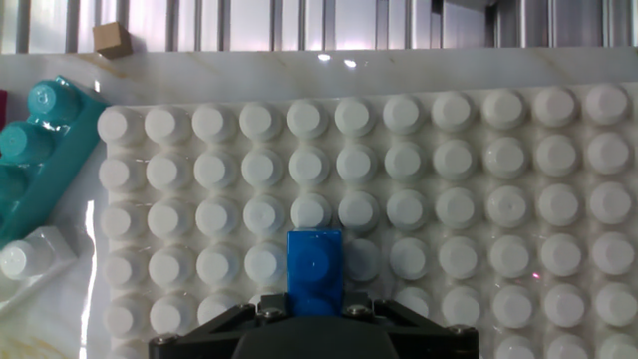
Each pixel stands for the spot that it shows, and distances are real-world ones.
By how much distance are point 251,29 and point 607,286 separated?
0.985 ft

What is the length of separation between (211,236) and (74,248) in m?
0.121

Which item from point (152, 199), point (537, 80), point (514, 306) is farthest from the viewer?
point (537, 80)

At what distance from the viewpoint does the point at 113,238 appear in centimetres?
29.8

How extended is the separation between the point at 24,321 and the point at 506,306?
346 mm

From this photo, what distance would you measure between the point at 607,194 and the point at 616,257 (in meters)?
0.039

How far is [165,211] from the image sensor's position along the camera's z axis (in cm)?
29.6

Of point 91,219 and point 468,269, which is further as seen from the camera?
point 91,219

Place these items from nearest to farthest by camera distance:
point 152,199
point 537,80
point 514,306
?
point 514,306, point 152,199, point 537,80

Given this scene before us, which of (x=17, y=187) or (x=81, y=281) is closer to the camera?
(x=17, y=187)

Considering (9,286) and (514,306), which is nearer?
(514,306)

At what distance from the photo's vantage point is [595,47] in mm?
330

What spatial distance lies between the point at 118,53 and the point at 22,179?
0.111m

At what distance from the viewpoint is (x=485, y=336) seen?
0.949ft

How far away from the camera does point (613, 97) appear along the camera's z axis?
280 mm

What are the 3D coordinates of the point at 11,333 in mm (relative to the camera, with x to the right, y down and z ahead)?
(-235, 119, 340)

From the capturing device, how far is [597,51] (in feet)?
1.081

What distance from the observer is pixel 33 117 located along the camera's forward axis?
0.302 meters

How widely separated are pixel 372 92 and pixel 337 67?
32mm

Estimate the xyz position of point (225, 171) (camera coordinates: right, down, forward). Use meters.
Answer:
(-0.063, -0.003, 0.295)

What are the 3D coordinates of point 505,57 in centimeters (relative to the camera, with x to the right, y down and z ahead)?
(13.5, -8.7, 33.1)

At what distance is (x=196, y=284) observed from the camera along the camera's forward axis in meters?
0.301

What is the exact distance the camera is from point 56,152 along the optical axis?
304mm
